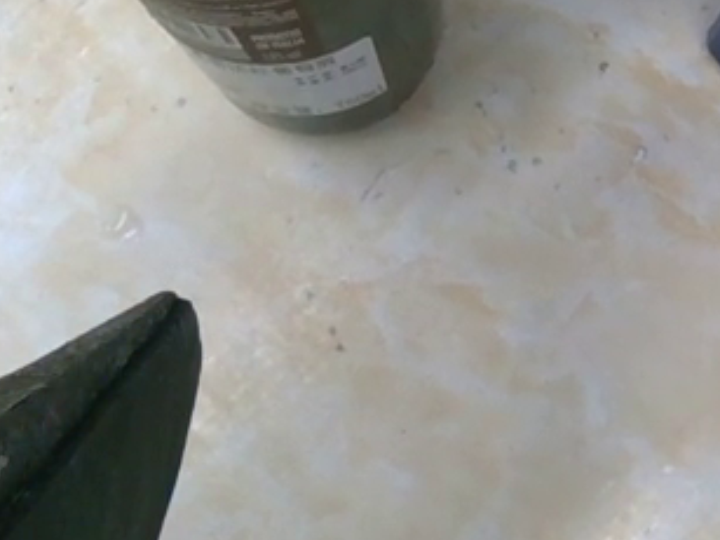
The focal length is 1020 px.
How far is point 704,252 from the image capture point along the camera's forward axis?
0.985ft

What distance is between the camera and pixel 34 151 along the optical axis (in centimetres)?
32.7

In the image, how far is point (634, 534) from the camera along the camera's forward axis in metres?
0.294

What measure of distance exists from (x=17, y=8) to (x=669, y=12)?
0.208 metres

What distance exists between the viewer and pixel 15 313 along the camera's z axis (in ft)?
1.056

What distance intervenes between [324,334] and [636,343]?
0.306ft

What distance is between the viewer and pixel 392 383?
12.08 inches

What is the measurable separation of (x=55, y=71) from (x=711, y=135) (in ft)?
0.678

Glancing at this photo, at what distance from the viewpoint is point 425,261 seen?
31.0 cm

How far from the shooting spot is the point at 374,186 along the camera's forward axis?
314mm

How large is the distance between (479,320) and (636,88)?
88mm

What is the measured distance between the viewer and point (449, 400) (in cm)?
30.4

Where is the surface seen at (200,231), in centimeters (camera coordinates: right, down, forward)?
(-4.7, -1.2, 31.8)

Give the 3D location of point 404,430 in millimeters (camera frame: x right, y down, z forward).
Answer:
(14, 47, 305)

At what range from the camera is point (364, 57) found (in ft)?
0.811

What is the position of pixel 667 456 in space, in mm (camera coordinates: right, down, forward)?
(91, 55, 295)

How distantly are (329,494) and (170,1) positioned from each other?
6.25 inches
